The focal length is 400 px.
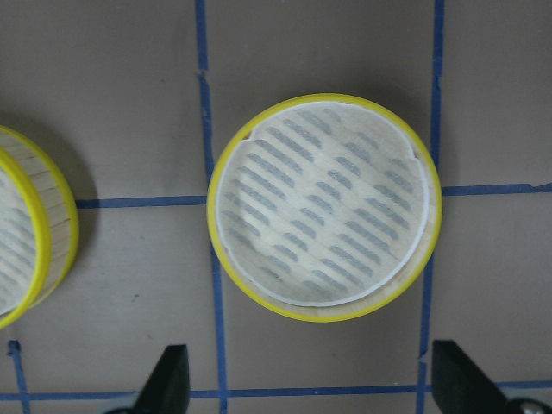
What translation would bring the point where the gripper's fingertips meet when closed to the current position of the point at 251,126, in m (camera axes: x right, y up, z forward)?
(-0.037, 0.135, 0.226)

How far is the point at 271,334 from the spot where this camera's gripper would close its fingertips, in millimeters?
328

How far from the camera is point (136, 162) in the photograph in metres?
0.435

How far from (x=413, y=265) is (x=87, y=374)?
406 millimetres

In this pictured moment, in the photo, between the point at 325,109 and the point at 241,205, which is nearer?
the point at 325,109

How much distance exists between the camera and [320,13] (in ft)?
1.319

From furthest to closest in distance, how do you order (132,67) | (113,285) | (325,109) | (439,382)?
1. (113,285)
2. (132,67)
3. (325,109)
4. (439,382)

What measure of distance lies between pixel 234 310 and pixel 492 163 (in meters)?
0.329

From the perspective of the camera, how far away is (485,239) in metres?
0.445

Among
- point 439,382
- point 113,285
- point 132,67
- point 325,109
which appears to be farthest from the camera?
point 113,285

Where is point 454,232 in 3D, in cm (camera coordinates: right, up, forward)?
(19.6, -2.8, 44.4)

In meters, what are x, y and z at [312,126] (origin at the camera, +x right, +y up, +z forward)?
(0.034, 0.080, 0.396)

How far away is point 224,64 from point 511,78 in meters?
0.295

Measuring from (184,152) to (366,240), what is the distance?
217mm

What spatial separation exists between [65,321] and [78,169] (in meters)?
0.183

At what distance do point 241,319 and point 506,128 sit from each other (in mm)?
359

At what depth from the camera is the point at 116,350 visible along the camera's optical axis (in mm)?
481

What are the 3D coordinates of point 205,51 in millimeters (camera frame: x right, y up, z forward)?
(-74, 160, 411)

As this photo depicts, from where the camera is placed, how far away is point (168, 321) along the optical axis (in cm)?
47.2

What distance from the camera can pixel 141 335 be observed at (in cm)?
47.6

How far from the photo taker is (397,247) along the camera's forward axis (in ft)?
1.381

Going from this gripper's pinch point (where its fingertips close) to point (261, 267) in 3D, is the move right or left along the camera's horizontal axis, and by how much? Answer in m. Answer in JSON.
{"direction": "left", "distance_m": 0.029}

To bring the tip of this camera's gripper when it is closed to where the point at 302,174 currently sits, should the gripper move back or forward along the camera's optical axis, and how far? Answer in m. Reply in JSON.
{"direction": "forward", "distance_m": 0.250}

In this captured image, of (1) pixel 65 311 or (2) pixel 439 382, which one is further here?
(1) pixel 65 311

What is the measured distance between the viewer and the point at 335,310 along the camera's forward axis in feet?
1.406

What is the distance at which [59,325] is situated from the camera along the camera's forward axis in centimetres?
47.5

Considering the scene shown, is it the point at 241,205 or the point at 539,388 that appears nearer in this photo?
the point at 241,205
